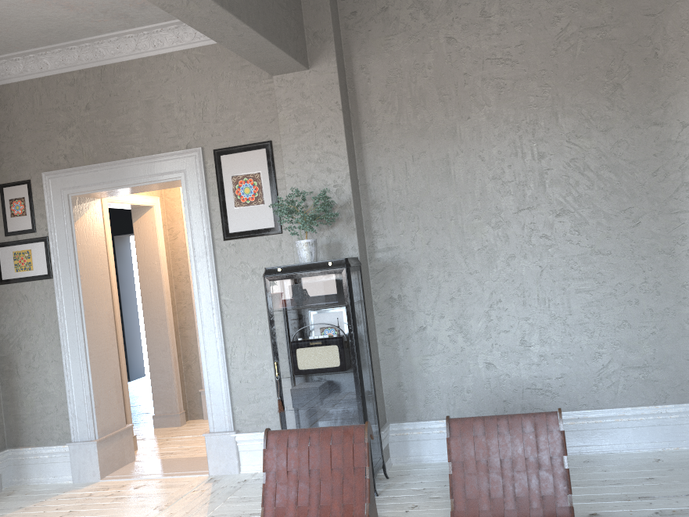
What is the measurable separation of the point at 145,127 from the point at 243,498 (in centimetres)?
277

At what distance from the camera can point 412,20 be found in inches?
186

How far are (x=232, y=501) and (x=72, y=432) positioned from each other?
1.71 metres

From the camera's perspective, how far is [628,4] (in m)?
4.33

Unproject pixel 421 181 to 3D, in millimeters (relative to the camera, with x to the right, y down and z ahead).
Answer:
(529, -535, 4746)

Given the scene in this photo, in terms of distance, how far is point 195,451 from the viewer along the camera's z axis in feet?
19.6

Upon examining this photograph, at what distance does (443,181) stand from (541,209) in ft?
2.25

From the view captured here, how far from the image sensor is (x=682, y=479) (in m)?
3.80

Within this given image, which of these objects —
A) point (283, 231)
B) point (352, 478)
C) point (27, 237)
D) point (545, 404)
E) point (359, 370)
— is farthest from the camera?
point (27, 237)

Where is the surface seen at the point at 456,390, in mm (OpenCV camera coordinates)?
(767, 905, 4724)

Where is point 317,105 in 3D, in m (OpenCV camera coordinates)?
(-0.18, -1.04, 4.73)

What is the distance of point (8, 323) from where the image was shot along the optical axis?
18.7 ft

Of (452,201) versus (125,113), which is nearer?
(452,201)

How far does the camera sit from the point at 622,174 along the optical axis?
14.4 ft

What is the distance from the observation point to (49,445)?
561cm

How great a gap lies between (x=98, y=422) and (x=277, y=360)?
196 cm

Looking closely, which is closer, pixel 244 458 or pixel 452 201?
pixel 452 201

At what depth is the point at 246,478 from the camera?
197 inches

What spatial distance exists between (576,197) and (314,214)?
1745mm

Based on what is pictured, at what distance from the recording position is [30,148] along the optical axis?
18.3 feet

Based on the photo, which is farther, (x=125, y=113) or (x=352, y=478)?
(x=125, y=113)

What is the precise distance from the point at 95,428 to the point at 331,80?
126 inches

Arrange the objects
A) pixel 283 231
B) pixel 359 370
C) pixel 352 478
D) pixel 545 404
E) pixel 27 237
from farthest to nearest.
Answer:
pixel 27 237
pixel 283 231
pixel 545 404
pixel 359 370
pixel 352 478
